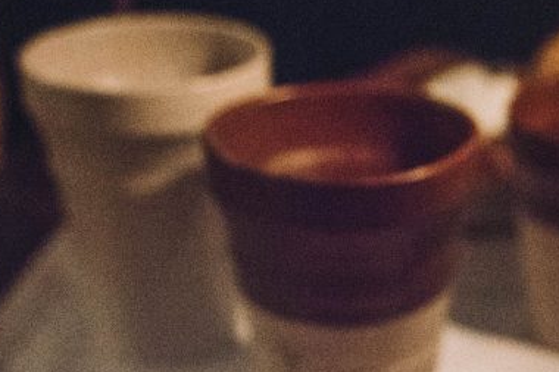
Not the length, the width: how wide is the white ceramic mug?
a) 146 mm b) 91 mm
Answer: b
The white ceramic mug — real length?
a) 137 mm b) 406 mm c) 698 mm d) 236 mm
Answer: a
Between the white ceramic mug at (143, 165) and the second brown ceramic cup at (342, 256), how far is it?
a) 108 mm b) 245 mm c) 369 mm d) 163 mm
Answer: a
